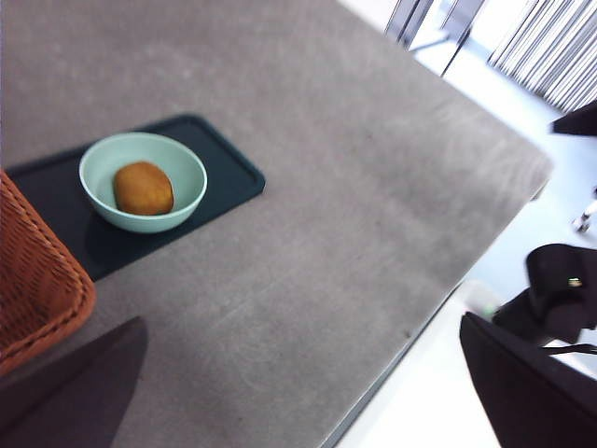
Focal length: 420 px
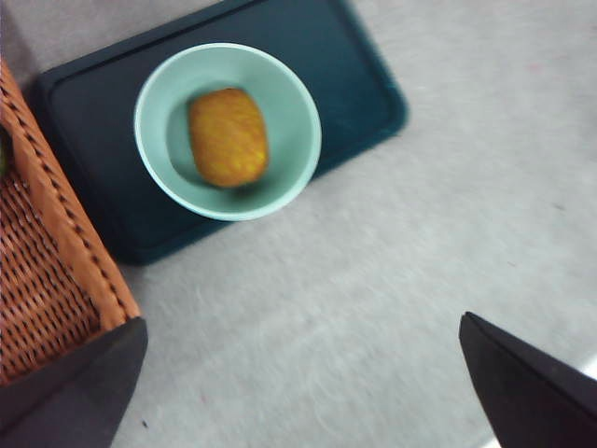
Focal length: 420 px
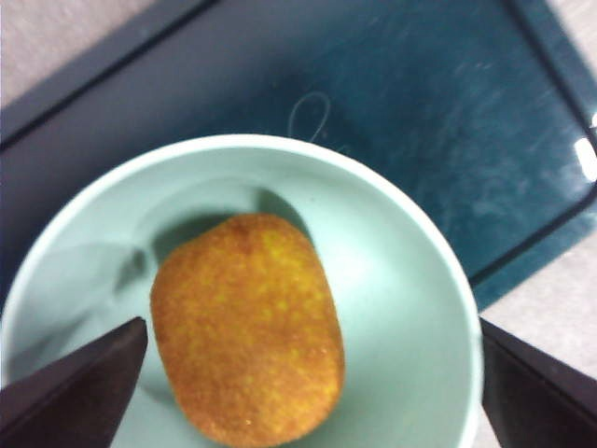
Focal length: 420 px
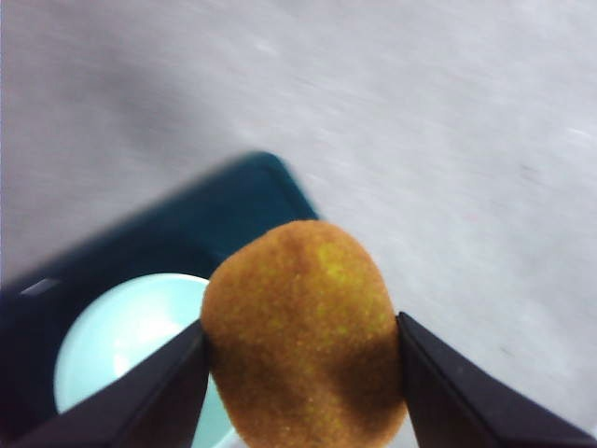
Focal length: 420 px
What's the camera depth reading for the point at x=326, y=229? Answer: Around 11.5 cm
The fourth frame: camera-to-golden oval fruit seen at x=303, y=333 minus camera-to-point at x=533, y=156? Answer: Around -37.7 cm
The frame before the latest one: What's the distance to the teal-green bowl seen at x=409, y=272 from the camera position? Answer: Around 13.2 cm
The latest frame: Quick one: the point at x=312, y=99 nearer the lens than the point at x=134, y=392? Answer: Nope
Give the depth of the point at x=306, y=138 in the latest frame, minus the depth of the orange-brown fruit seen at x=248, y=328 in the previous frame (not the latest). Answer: 28.1 cm
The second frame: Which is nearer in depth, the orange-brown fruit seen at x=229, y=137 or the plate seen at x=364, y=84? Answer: The orange-brown fruit
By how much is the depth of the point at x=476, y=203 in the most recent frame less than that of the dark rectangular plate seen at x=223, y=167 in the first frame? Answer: 11.4 cm
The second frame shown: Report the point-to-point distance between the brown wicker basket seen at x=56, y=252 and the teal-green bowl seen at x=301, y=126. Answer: Around 19.6 cm
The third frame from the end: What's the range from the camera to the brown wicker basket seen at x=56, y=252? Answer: Around 29.9 cm
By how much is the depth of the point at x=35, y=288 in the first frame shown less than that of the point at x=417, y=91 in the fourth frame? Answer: 8.7 cm
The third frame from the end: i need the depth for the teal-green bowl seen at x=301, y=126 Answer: Around 31.2 cm
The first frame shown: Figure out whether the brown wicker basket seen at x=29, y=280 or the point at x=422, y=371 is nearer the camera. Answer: The brown wicker basket seen at x=29, y=280
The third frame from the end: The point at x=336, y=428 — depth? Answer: Around 32.9 cm
